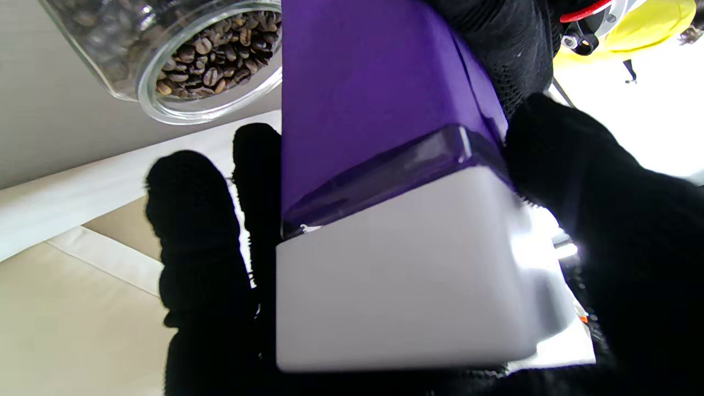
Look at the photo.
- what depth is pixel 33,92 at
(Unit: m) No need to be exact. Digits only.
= 0.24
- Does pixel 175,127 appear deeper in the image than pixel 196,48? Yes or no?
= Yes.
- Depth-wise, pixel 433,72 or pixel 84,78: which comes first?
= pixel 433,72
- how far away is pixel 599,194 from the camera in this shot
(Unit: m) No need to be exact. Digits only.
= 0.06
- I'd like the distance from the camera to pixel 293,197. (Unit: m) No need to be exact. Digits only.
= 0.08
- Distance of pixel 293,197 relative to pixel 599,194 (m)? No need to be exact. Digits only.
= 0.07
